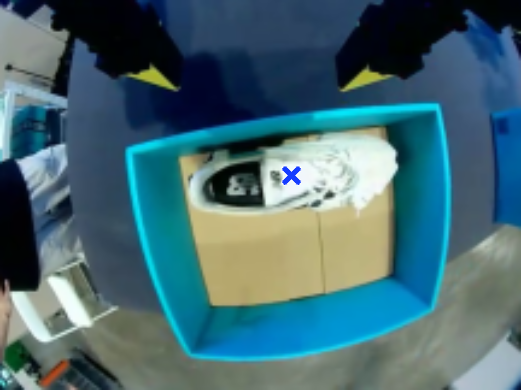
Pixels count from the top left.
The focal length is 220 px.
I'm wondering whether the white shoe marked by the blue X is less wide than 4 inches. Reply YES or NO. YES.
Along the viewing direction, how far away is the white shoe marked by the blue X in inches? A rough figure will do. It's roughly 9 inches from the lens.
